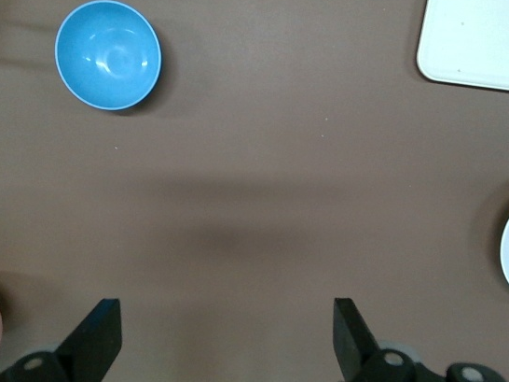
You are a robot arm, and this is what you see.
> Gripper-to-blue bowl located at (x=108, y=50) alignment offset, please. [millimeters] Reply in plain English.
185 mm to the left and 195 mm up in the tool frame.
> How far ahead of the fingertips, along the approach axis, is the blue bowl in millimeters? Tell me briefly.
346 mm or so.
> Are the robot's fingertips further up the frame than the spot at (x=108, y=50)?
No.
